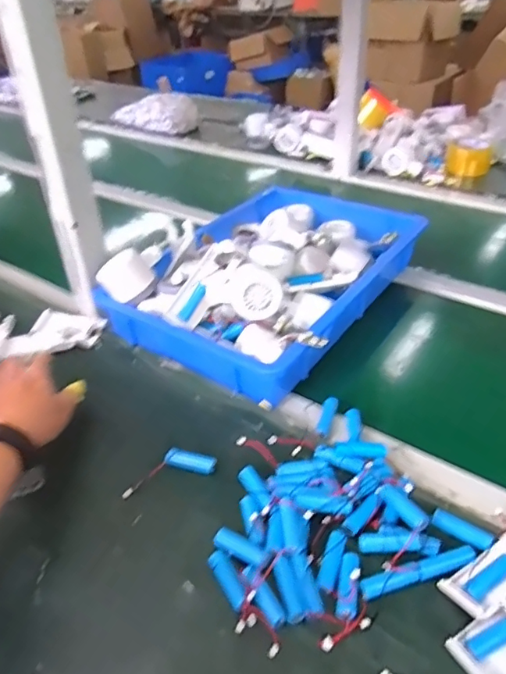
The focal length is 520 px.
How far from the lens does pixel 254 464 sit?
509 millimetres

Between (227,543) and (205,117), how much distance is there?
50.73 inches

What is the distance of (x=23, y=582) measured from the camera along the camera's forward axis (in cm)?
43.6

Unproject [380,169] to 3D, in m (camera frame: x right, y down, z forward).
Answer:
(0.279, -0.366, 1.127)

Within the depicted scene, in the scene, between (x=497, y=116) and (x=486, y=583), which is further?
(x=497, y=116)

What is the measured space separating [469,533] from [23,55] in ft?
2.007

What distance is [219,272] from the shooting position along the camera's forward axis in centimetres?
61.1

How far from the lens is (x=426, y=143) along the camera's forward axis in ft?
3.776

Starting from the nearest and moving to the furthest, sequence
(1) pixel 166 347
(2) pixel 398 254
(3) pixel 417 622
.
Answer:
(3) pixel 417 622 < (1) pixel 166 347 < (2) pixel 398 254

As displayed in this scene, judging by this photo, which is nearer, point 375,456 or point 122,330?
point 375,456

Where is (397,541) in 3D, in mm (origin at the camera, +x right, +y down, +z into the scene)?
(121, 170, 433)

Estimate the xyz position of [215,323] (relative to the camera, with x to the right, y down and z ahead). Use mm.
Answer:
(-45, -16, 618)

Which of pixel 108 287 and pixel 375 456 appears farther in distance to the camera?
pixel 108 287

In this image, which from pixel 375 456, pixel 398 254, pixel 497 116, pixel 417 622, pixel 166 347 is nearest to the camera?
pixel 417 622

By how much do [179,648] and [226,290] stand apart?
364 millimetres

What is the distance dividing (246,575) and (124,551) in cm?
11.2

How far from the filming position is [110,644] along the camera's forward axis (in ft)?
1.299

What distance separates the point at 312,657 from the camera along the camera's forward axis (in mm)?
384

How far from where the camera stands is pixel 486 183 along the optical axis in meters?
1.113

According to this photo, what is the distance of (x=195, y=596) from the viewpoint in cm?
42.2

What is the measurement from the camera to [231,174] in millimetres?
1462

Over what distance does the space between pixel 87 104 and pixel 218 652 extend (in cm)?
185.3

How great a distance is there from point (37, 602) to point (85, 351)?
0.325 m
